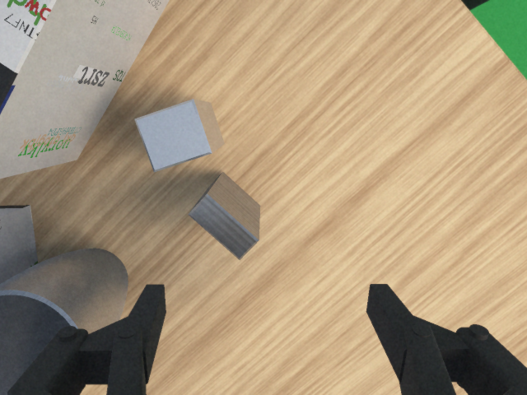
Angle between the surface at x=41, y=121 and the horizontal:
90 degrees
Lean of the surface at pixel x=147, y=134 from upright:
90 degrees
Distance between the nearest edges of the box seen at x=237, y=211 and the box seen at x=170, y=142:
0.013 metres
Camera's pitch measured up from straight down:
11 degrees
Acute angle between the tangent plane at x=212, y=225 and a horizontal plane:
1 degree
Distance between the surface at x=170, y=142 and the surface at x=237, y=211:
0.037 metres
